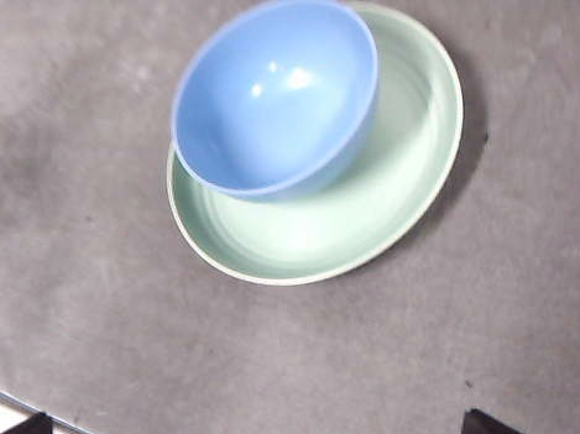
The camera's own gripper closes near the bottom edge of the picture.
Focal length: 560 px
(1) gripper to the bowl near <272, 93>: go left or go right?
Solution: Looks like right.
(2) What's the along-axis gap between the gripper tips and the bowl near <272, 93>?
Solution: The bowl near <272, 93> is 0.321 m ahead.
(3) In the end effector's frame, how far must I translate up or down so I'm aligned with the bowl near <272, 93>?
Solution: Move the gripper 0.062 m up.
